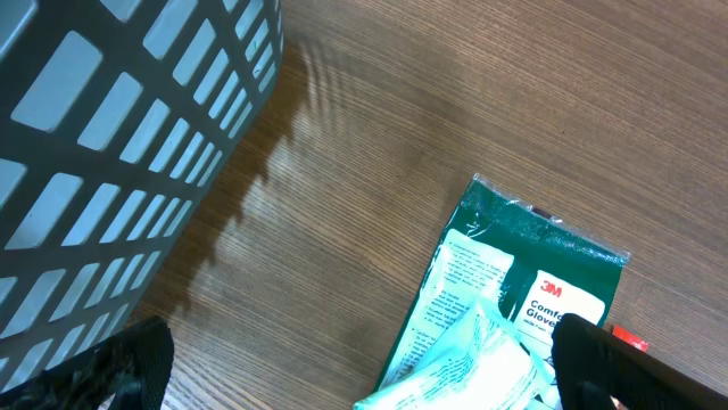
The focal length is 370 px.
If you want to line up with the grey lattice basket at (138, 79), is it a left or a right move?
left
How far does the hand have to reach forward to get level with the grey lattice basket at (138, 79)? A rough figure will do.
around 2 in
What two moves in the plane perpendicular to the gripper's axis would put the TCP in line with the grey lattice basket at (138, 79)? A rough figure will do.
3 in left, then 2 in up
